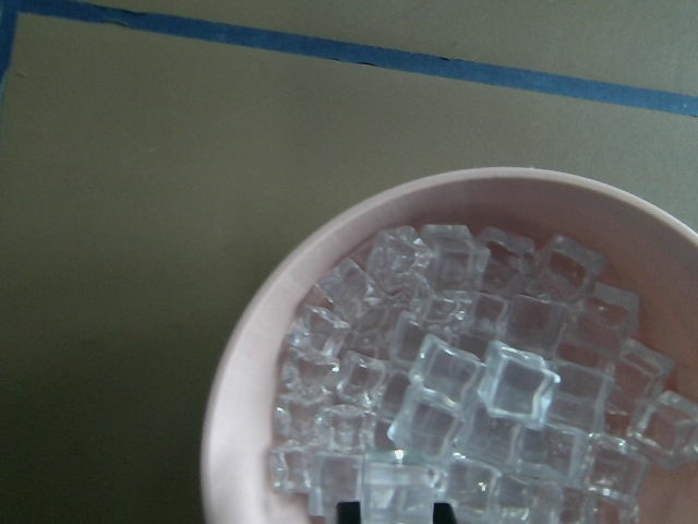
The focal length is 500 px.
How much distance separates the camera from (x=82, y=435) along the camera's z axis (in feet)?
0.879

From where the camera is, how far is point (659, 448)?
20.2 cm

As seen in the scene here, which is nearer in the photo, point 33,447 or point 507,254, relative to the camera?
point 507,254

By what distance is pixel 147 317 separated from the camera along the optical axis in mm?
267

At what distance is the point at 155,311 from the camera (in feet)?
0.876

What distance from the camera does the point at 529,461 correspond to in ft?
0.667

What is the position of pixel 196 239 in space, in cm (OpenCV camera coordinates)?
(-8.1, -1.1, 26.6)

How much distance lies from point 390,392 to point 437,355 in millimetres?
25

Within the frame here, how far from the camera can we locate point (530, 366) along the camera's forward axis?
0.666 ft

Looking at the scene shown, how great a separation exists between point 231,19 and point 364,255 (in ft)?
0.505

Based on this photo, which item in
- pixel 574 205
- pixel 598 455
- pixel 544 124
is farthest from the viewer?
pixel 544 124

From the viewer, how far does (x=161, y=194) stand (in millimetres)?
267

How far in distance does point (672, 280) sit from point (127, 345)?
0.831 ft

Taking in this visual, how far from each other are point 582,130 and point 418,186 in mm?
145

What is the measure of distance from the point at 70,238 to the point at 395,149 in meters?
0.179

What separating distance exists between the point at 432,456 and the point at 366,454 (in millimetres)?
27

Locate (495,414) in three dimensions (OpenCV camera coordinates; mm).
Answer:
(58, 62, 203)

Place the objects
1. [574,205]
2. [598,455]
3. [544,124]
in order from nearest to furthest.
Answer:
[574,205], [598,455], [544,124]

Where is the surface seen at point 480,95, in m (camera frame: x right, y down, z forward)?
(0.068, -0.086, 0.262)

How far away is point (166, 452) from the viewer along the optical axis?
0.267m

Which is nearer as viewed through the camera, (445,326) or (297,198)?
(445,326)

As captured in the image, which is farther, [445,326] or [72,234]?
[72,234]

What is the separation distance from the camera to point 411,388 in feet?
0.685
